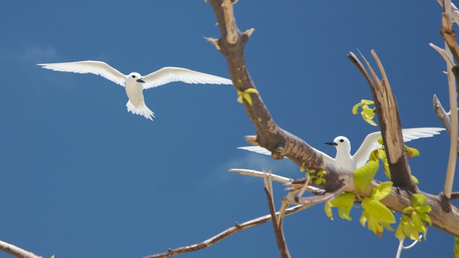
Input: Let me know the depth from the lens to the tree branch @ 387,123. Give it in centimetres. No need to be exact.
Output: Approx. 257 centimetres.
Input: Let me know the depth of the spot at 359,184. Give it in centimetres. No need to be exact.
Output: Approx. 249 centimetres.
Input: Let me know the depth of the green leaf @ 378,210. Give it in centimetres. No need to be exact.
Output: Approx. 248 centimetres.
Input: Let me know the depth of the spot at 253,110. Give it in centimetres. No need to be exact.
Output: Approx. 234 centimetres.
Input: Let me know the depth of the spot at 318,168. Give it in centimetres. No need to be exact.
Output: Approx. 248 centimetres.
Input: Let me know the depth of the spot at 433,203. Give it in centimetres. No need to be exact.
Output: Approx. 265 centimetres.
